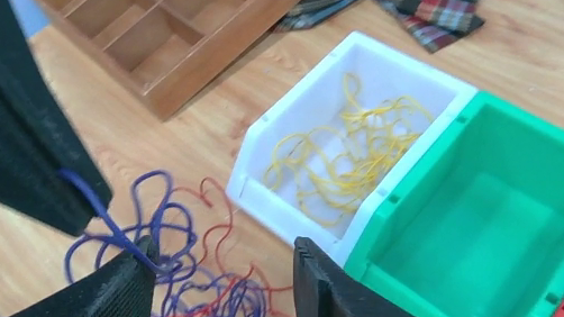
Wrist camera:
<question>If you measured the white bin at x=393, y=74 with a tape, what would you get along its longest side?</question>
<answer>7.3 inches.</answer>
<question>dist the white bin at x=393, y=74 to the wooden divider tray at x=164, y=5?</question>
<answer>10.3 inches.</answer>
